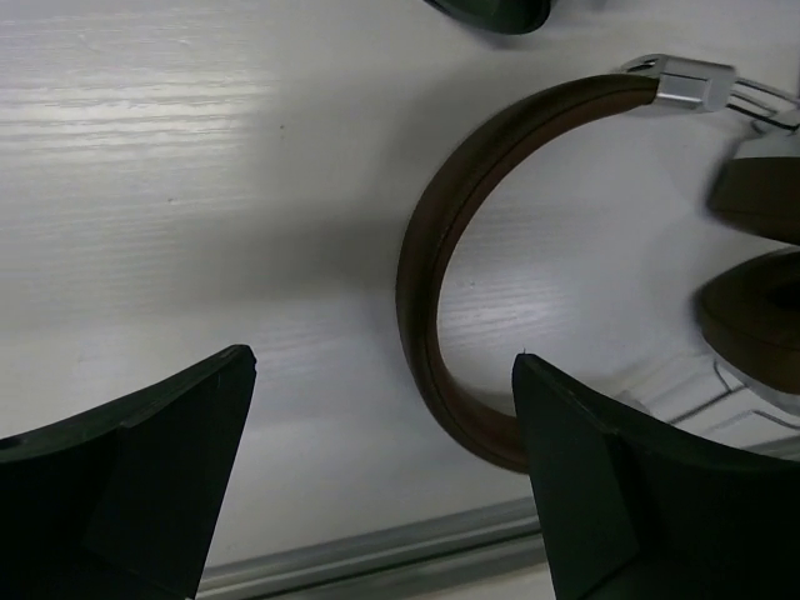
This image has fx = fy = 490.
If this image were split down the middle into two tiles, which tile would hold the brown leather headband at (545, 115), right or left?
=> right
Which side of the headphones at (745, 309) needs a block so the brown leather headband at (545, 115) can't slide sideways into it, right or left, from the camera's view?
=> left
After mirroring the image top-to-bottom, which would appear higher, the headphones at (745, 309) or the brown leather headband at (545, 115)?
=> the headphones
